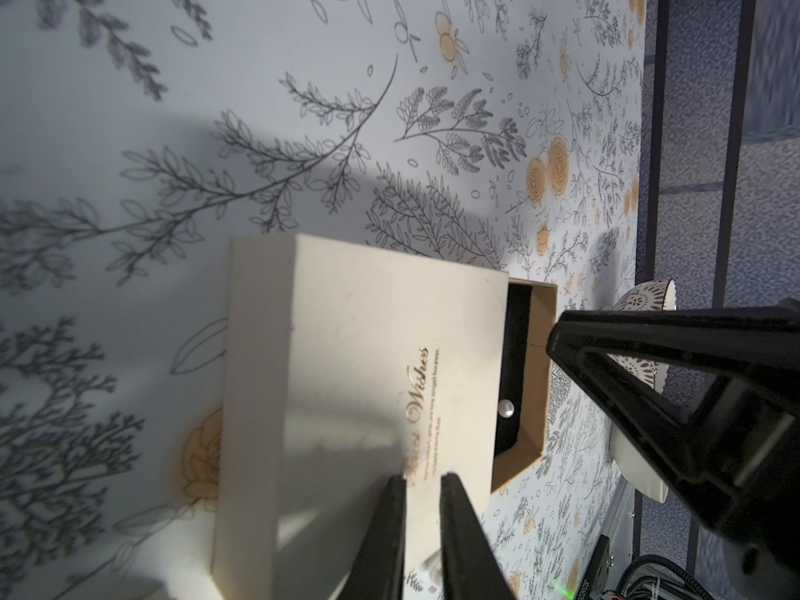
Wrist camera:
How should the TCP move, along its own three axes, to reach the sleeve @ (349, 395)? 0.016 m to the left, then 0.033 m up, then 0.001 m back
